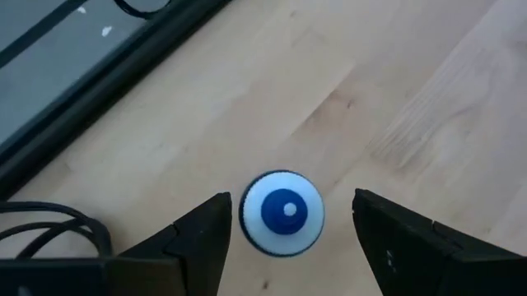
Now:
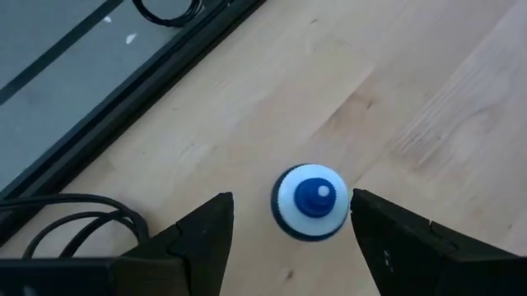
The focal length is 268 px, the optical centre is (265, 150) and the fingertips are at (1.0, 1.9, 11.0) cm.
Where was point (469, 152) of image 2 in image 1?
[451, 154]
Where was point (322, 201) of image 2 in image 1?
[288, 219]
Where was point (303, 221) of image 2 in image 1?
[271, 239]
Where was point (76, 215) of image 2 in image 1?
[26, 226]
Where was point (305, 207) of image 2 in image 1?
[273, 224]
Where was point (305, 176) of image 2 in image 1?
[273, 187]
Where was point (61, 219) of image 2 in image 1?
[8, 230]
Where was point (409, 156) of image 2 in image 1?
[390, 158]
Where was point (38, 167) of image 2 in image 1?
out of view
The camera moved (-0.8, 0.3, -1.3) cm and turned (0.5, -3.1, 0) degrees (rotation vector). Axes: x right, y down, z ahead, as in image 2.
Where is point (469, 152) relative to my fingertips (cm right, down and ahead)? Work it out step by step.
Match in image 1: (451, 154)
Lens distortion: small
Corrected for the turn = (451, 154) rotated by (-0.5, 3.1, 0) degrees = (473, 157)
Disparity in y = 157 - 152 = 5 px, too small to triangulate
Depth by eye ≈ 18.9 cm
Right of the camera ≈ 14.6 cm
Down from the camera ≈ 0.1 cm
Offset = (right, down, depth) - fingertips = (14.6, 0.1, 18.9) - (1.0, 1.9, 11.0) = (13.6, -1.8, 7.9) cm
Is that point where the fingertips would close? no
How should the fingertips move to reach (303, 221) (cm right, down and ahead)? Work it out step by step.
Match in image 1: (271, 239)
Lens distortion: small
Corrected for the turn = (271, 239) rotated by (-0.5, 3.1, 0) degrees = (286, 242)
Disparity in y = 242 - 221 = 21 px
Pixels from centre = 242 - 150 = 92 px
Depth = (focal length · move down - pixels from centre · move ahead) / disparity = (268 · 0.3 - 92 · (-1.3)) / 21 = (80.4 - (-119.6)) / 21 = 200 / 21 = 9.5 cm
Right of the camera = (x - centre x) · depth / focal length = (303 - 265) · 9.5 / 268 = 1.3 cm
Down from the camera = (y - centre y) · depth / focal length = (221 - 150) · 9.5 / 268 = 2.5 cm
Offset = (right, down, depth) - fingertips = (1.3, 2.5, 9.5) - (1.0, 1.9, 11.0) = (0.3, 0.6, -1.5) cm
Is that point where the fingertips would close? yes
